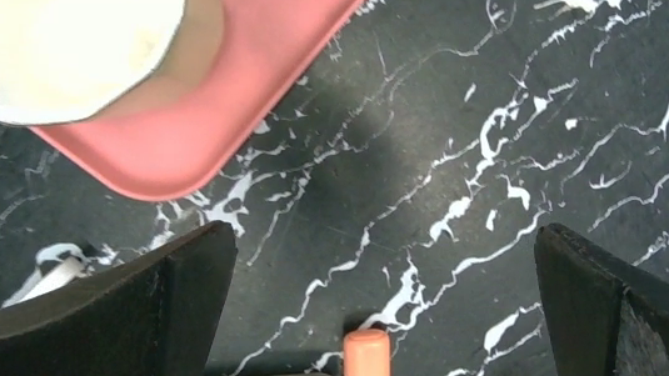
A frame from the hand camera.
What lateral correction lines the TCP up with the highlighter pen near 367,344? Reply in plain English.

Maybe 1.3cm to the left.

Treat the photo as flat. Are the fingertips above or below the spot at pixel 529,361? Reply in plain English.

In the photo, the fingertips are above the spot at pixel 529,361.

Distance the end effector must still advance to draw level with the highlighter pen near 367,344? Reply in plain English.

Around 2.5cm to go.

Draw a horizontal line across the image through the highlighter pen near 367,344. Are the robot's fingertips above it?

Yes.

